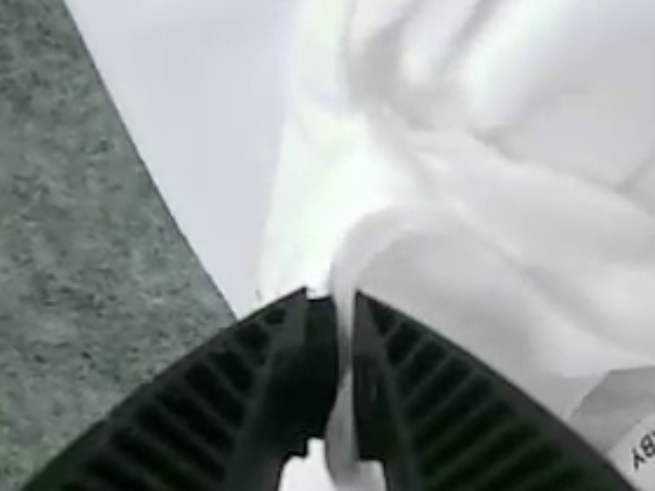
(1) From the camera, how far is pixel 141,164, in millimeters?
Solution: Roughly 181 mm from the viewpoint.
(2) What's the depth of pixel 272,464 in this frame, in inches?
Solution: Looks like 4.5 in.
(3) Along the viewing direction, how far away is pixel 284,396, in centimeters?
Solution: Roughly 12.0 cm.
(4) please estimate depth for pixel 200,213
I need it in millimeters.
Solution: The camera is 178 mm from pixel 200,213.
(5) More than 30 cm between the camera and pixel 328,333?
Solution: no
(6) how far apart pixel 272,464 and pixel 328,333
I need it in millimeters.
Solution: approx 25 mm
